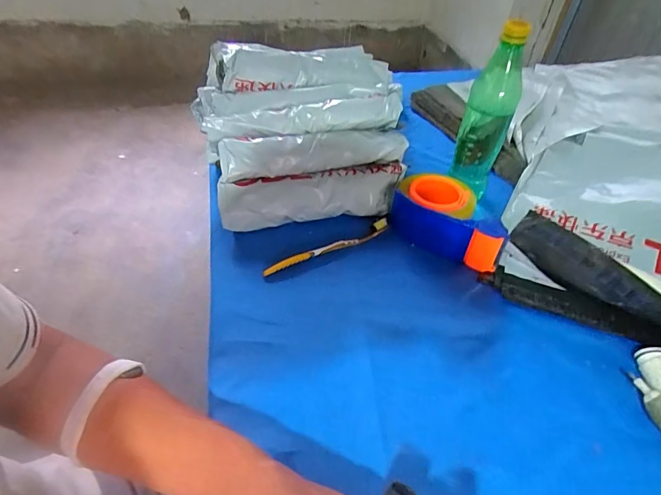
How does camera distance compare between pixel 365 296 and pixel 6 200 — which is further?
pixel 6 200

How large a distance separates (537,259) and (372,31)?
96.14 inches

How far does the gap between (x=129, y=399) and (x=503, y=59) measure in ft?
1.75

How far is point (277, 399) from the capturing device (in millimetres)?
391

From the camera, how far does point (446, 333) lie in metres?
0.45

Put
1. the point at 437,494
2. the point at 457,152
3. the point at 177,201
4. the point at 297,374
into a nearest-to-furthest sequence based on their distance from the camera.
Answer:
the point at 437,494
the point at 297,374
the point at 457,152
the point at 177,201

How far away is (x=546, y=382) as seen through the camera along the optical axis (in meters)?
0.41

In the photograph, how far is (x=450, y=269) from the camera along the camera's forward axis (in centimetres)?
51.6

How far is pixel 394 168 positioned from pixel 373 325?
23.7 centimetres

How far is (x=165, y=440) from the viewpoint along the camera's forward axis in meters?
0.32

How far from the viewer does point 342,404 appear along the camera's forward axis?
0.39 meters

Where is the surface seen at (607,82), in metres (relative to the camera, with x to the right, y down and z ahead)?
(0.608, -0.363, 0.907)

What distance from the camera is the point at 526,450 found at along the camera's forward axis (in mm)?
363

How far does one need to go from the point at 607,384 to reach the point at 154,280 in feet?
3.92

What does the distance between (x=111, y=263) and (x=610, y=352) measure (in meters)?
1.34

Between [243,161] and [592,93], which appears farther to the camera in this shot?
[592,93]

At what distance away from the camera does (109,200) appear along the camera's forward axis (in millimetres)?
1575

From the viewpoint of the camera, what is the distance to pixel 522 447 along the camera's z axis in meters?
0.36

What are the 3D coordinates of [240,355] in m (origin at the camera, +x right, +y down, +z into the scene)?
(-0.092, 0.111, 0.421)

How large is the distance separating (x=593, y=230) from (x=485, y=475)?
1.230 ft

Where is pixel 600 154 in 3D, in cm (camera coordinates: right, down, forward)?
(42.5, -14.7, 65.0)

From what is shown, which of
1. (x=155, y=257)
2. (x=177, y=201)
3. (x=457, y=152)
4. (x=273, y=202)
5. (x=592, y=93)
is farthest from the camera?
(x=177, y=201)
